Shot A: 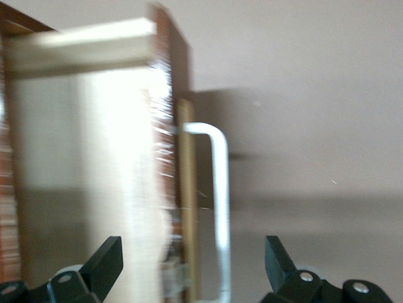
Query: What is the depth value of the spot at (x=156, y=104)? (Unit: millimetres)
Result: 175
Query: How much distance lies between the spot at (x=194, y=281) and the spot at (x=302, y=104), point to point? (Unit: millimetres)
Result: 247
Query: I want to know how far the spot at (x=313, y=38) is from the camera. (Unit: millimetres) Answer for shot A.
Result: 310
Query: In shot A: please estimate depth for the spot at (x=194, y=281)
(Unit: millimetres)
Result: 204
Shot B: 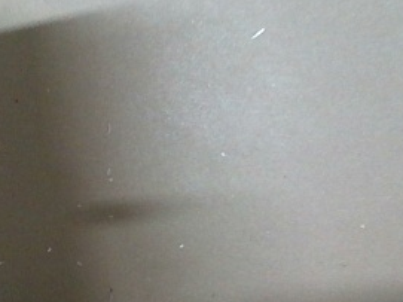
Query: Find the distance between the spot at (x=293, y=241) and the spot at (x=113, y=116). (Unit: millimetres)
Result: 102
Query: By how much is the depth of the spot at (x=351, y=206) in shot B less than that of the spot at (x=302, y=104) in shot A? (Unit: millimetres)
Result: 63
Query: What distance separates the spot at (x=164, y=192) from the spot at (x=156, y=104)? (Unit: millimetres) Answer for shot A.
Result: 63
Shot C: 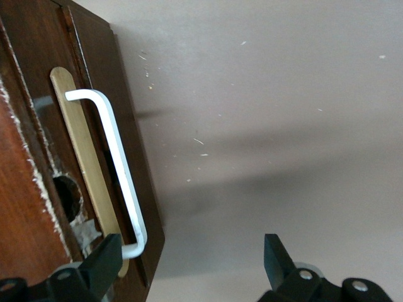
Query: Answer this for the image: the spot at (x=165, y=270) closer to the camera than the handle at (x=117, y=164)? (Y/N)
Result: N
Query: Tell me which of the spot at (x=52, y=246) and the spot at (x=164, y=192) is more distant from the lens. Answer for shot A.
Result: spot at (x=52, y=246)
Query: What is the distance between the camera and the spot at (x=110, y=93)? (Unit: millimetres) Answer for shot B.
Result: 276
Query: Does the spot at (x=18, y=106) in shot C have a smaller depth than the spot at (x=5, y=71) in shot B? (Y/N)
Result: Y
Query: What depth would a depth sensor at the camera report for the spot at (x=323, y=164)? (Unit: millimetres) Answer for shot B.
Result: 257
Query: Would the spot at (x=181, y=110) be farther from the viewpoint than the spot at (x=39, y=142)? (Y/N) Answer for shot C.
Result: Y
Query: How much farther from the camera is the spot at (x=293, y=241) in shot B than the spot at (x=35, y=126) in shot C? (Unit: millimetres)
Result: 89
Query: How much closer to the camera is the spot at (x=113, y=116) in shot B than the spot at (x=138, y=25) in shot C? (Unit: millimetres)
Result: 55
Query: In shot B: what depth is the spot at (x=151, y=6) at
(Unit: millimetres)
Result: 275
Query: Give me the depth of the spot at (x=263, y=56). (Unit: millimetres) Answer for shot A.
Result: 326
